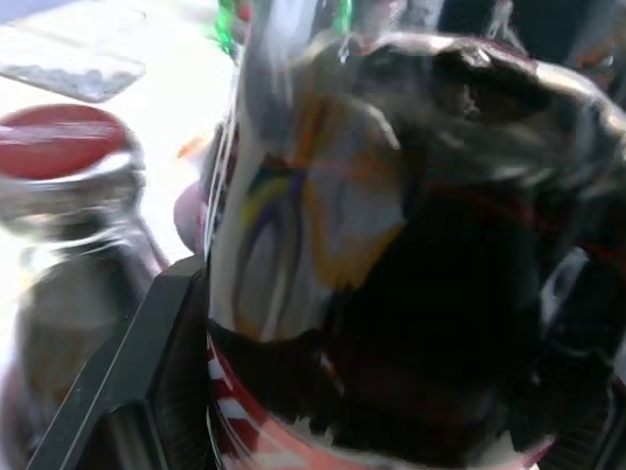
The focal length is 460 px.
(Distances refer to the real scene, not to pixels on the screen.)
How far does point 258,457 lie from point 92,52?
52.6 cm

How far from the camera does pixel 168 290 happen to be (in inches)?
2.91

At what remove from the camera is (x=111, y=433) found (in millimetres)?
58

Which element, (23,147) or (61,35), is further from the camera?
(61,35)

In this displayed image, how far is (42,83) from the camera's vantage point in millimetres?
423

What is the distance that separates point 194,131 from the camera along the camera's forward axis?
414mm

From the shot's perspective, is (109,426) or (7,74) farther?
(7,74)

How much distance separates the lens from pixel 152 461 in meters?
0.062

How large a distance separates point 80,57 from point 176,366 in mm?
502

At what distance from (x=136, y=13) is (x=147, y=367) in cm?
64.1

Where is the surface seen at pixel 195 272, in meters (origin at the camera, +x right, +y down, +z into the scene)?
(-0.020, 0.006, 0.077)

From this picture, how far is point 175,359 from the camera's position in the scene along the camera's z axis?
0.212 feet

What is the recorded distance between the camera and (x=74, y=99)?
42.3cm

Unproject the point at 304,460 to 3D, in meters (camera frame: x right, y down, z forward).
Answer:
(-0.001, 0.029, 0.059)

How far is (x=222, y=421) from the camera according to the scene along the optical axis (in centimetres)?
6.9

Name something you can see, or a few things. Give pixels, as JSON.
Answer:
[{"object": "held cola bottle", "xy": [430, 249]}]

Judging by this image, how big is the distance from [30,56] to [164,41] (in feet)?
0.475

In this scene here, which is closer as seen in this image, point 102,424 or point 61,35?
point 102,424
